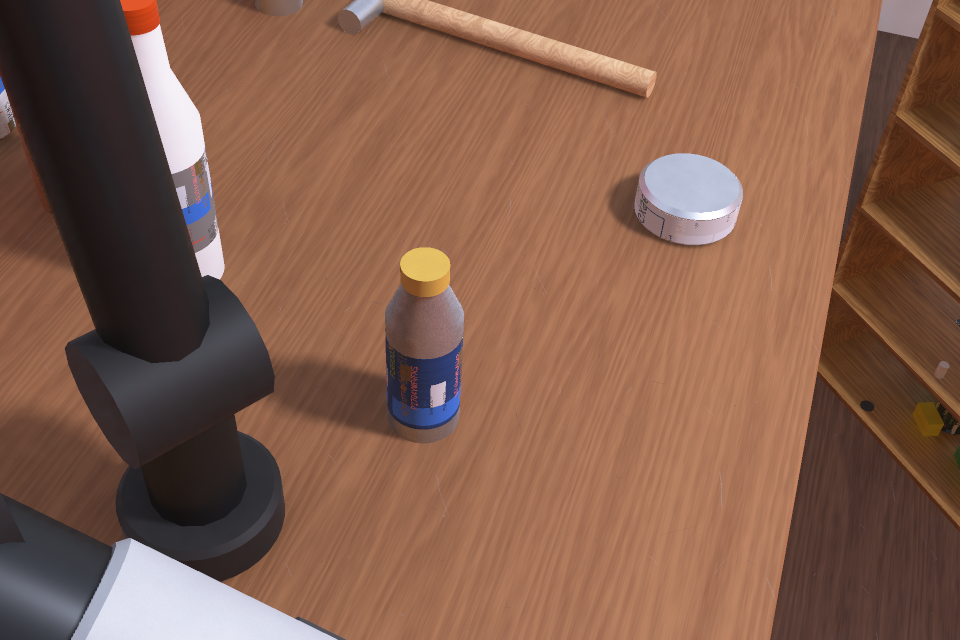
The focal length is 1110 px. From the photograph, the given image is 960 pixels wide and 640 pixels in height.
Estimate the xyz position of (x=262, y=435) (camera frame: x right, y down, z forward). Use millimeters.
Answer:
(-146, 78, 744)

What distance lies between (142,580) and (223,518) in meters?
0.359

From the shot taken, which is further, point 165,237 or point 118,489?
point 118,489

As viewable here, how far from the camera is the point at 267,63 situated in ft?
3.460

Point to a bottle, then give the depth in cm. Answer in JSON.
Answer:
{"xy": [424, 349], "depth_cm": 67.9}

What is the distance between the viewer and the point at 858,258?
195.6cm

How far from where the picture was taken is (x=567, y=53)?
1.048 metres

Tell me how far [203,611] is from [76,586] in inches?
1.37

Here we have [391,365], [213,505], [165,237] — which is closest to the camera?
[165,237]

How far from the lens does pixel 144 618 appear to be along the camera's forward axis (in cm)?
29.7

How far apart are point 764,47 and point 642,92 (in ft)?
0.561

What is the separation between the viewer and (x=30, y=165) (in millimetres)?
864

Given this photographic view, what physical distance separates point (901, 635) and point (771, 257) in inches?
42.14

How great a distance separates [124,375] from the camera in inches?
21.59

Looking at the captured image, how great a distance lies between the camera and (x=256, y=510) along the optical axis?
0.661 meters

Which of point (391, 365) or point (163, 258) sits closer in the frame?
point (163, 258)

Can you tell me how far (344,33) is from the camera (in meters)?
1.098

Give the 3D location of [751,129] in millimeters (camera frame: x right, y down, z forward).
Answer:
(249, -175, 1015)
